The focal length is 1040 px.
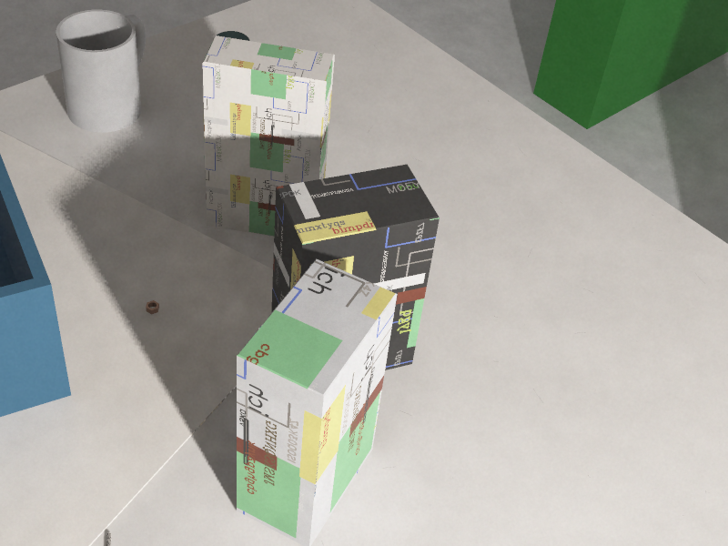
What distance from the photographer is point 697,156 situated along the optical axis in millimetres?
2336

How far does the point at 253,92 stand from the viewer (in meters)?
0.816

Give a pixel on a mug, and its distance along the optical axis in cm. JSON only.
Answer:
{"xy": [101, 73], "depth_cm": 95.7}

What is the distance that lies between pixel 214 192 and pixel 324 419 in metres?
0.339

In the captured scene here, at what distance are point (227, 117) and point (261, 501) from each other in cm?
31.2

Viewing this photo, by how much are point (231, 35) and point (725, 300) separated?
48.4 cm

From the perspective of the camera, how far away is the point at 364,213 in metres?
0.715

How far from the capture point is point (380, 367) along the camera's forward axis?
0.692 meters

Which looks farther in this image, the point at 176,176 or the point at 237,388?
the point at 176,176

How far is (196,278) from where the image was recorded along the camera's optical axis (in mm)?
878

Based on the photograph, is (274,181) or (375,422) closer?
(375,422)

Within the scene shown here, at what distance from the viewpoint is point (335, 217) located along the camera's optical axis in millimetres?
709

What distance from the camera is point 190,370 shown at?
2.650 ft

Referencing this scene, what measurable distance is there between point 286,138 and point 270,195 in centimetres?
6.4

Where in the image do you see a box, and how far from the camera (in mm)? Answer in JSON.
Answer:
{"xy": [310, 399], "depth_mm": 600}

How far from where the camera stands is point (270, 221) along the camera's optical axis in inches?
35.84

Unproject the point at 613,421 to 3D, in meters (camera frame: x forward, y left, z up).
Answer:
(0.811, -0.194, -0.116)

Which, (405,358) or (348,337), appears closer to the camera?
(348,337)

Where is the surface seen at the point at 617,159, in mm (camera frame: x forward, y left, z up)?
(2301, -558, 249)
